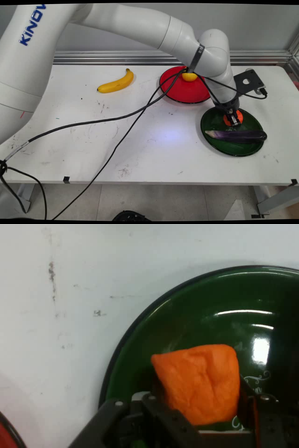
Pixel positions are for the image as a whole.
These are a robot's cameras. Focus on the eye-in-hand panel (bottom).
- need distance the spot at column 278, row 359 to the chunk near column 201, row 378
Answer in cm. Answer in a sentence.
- The Euclidean distance from the spot at column 278, row 359 to the chunk near column 201, row 378 measures 8.9 cm.
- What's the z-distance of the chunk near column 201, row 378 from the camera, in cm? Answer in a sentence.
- The camera is separated from the chunk near column 201, row 378 by 15.6 cm.
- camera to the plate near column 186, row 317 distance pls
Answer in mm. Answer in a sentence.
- Measured from the camera, the plate near column 186, row 317 is 219 mm away.
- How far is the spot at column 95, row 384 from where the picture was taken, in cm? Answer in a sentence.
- The spot at column 95, row 384 is at a depth of 22.9 cm.
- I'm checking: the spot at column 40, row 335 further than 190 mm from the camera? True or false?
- true
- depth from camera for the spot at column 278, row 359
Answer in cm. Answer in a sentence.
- The camera is separated from the spot at column 278, row 359 by 21.3 cm.
